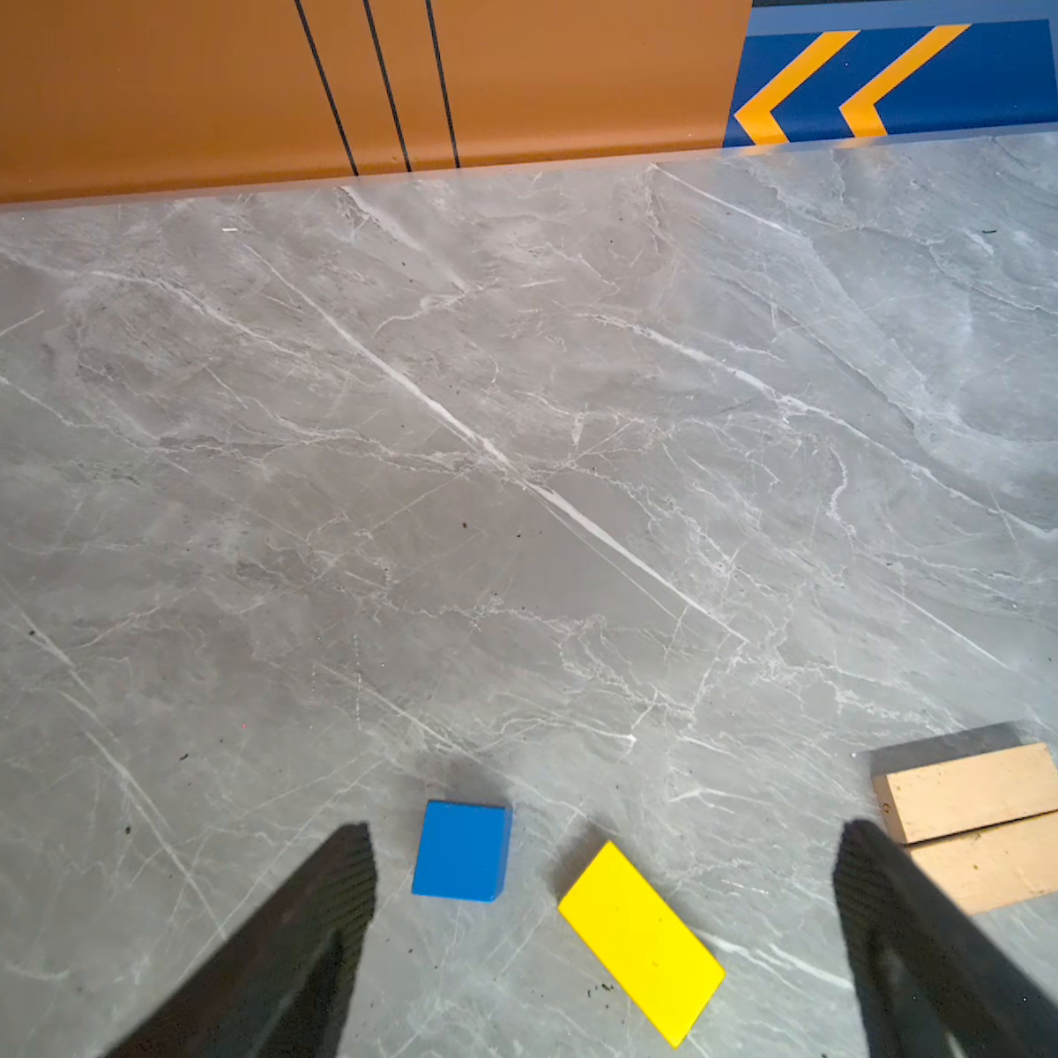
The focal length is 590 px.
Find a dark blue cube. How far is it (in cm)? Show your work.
Position in the image: (463, 849)
Edges: (420, 846), (508, 857)
Size in pixels = √((508 − 420)² + (857 − 846)²) = 89 px
Actual size ≈ 3.3 cm
Distance = focal length × actual size / size in pixels = 590 × 3.3 / 89 = 21.9 cm
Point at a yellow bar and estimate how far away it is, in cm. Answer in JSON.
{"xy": [638, 943], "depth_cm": 22.2}
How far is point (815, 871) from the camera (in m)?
0.25
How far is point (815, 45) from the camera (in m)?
0.41
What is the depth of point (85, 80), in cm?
35.6
